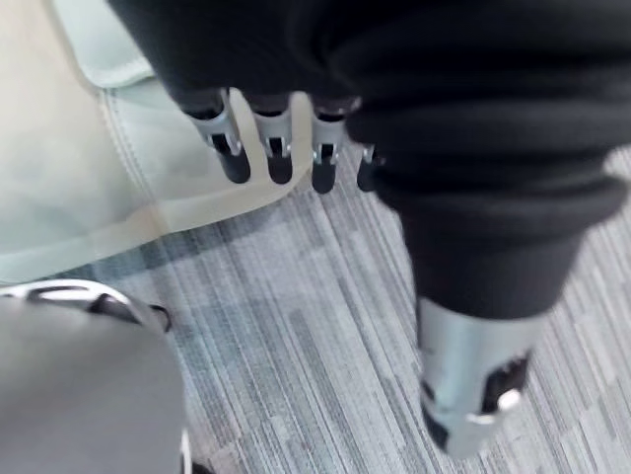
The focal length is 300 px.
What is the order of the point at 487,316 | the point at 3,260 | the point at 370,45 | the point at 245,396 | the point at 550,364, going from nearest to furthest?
1. the point at 370,45
2. the point at 487,316
3. the point at 3,260
4. the point at 245,396
5. the point at 550,364

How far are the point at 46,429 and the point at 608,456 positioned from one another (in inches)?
47.77

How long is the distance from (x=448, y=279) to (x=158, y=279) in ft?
1.69

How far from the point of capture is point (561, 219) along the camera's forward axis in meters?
0.10

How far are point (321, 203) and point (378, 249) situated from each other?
0.16m

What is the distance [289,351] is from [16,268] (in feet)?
1.30

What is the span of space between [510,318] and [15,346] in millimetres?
262

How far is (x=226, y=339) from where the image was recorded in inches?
20.62

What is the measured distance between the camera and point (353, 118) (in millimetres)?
93

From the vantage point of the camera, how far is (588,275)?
874mm

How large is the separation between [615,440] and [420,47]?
123.0cm

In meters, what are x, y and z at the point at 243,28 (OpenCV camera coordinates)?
(-0.018, -0.049, 0.068)

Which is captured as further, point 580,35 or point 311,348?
point 311,348

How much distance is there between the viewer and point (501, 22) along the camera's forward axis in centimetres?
7.9

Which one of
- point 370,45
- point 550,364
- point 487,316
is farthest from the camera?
point 550,364

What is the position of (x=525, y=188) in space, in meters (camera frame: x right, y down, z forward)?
(0.064, -0.018, 0.095)

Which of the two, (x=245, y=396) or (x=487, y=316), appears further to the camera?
(x=245, y=396)

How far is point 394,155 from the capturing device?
9.2 centimetres

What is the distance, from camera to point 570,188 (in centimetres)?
9.3

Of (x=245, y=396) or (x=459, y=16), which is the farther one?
(x=245, y=396)

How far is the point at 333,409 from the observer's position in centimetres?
56.7

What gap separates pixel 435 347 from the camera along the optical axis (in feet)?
0.45

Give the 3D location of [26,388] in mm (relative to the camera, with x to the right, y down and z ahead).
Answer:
(-151, 72, 150)
